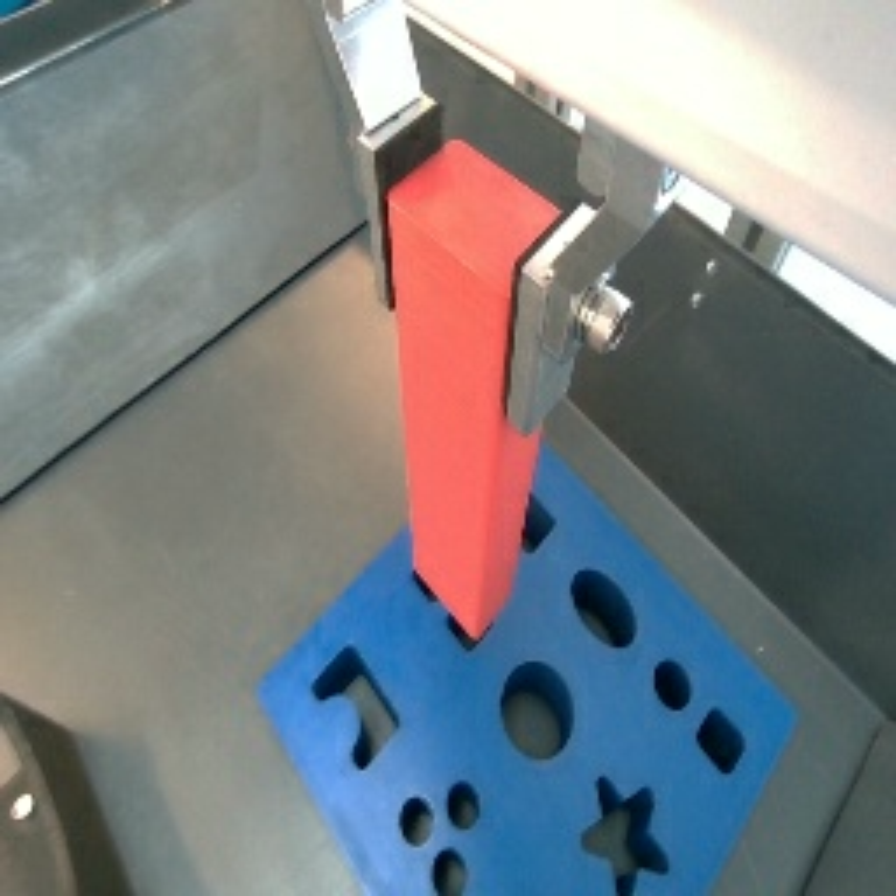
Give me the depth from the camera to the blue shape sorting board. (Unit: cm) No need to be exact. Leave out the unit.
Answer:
31
